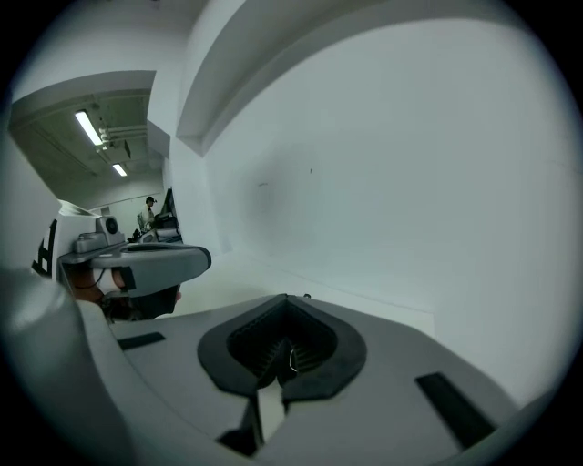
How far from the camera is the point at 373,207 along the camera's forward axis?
0.23 metres

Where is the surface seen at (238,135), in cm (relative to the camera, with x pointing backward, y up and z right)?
(-42.6, 34.7, -19.6)

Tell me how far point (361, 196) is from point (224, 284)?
46.0cm

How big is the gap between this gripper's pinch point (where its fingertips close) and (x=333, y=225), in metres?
0.22

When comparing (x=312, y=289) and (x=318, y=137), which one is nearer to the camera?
(x=318, y=137)

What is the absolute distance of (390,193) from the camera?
0.660ft

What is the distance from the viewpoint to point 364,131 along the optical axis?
19.5cm

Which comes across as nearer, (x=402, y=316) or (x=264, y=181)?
(x=402, y=316)

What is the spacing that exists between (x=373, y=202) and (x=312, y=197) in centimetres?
13.1

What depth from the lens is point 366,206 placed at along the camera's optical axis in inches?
9.25

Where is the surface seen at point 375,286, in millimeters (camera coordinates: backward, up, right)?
(-256, -120, 179)

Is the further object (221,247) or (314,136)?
(221,247)

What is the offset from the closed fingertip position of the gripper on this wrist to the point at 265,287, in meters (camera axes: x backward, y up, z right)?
(-0.273, -0.113, -0.070)

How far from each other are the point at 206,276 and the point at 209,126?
750 millimetres

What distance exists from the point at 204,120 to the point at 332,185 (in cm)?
78.5

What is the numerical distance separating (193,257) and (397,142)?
318 mm

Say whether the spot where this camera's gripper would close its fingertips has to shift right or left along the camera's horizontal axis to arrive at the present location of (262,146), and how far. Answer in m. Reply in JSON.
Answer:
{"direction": "left", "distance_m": 0.079}

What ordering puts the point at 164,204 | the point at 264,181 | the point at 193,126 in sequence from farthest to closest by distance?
the point at 164,204 > the point at 193,126 > the point at 264,181

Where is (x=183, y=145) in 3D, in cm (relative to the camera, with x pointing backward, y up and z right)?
(-62.5, 51.5, -65.4)

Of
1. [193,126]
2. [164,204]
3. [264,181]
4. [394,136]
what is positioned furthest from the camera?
[164,204]

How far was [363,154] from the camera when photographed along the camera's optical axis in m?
0.21

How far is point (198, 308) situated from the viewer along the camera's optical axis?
0.972 feet

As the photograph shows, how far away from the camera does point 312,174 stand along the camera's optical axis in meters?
0.29

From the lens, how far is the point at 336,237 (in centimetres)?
29.4

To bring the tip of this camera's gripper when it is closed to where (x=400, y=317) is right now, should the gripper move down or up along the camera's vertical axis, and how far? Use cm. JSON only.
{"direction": "down", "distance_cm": 11.8}

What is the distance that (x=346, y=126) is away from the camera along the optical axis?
211 millimetres

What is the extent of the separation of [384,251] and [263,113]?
0.47 meters
